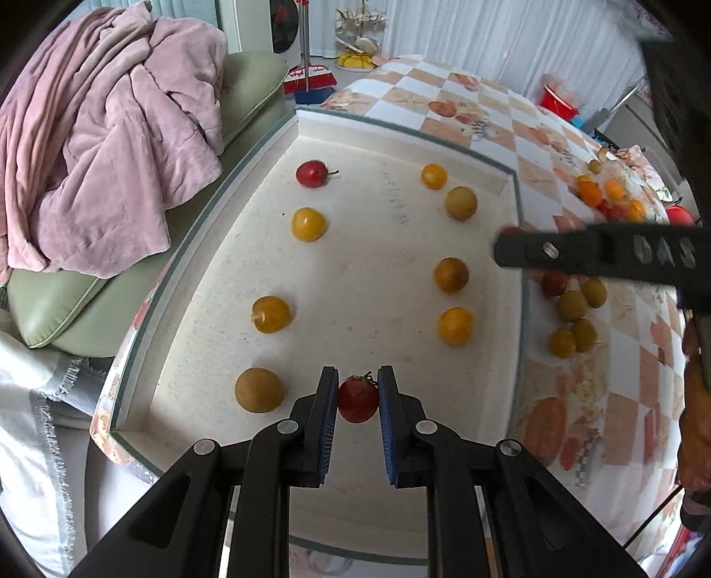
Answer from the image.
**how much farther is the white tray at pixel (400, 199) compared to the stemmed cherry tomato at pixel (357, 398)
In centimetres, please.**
9.6 centimeters.

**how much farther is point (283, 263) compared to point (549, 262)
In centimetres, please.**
7.6 centimeters.

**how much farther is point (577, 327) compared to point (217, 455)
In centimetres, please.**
10.1 centimeters.

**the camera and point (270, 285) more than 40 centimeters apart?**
No.

